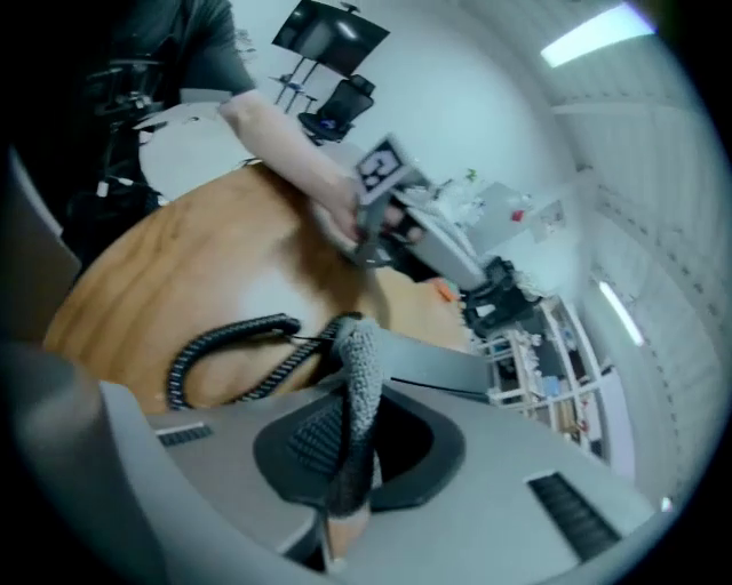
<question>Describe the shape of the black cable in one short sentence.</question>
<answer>It is tightly coiled like a spring and bends in a curved loop.</answer>
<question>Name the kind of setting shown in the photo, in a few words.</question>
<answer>An indoor workspace or lab</answer>
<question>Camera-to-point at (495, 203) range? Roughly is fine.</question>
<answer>Maybe 1.49 m.</answer>
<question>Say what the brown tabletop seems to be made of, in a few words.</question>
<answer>Wood</answer>
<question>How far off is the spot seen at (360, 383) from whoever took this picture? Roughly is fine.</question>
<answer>Depth: 0.08 m.</answer>
